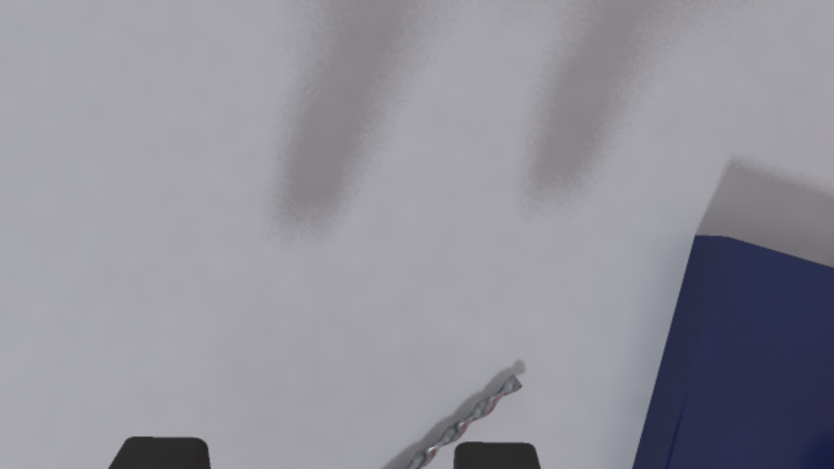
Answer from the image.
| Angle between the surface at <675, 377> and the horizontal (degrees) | 90 deg |
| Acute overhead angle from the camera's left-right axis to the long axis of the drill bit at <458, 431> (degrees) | 38 deg |
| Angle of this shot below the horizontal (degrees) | 83 deg |
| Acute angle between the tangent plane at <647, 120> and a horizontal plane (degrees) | 0 deg |
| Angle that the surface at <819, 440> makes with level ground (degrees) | 0 deg |
